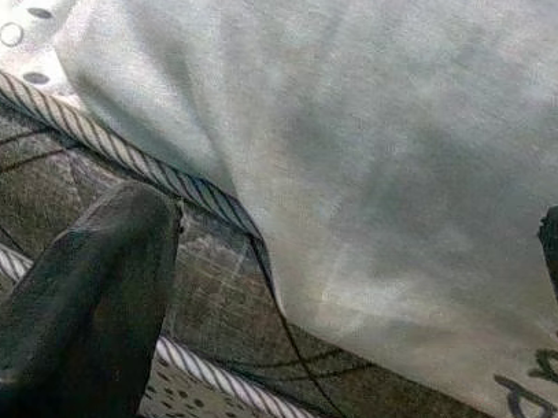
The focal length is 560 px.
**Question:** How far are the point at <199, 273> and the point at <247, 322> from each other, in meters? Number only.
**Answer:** 0.025

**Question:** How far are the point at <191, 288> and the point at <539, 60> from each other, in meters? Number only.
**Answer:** 0.138

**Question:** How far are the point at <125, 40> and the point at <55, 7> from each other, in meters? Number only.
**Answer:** 0.071

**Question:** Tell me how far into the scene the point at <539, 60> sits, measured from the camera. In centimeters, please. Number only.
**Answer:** 11.5

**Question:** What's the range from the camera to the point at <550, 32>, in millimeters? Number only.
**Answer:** 113

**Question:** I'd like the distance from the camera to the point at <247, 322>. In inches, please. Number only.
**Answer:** 8.1

